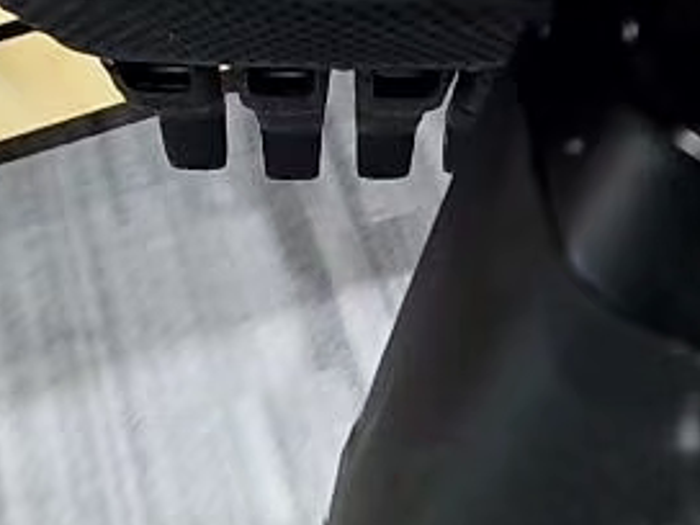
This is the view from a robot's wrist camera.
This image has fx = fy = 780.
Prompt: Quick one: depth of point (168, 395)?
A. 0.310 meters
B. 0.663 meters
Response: B

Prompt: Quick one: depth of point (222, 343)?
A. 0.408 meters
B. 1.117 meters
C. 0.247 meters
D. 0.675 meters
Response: D

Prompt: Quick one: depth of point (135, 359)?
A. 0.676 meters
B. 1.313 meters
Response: A

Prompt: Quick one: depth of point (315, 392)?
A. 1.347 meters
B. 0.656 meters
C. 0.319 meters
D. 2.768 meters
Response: B

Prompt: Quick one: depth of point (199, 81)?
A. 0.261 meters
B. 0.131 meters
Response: B

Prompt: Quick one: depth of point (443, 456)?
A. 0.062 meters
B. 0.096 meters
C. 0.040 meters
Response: A

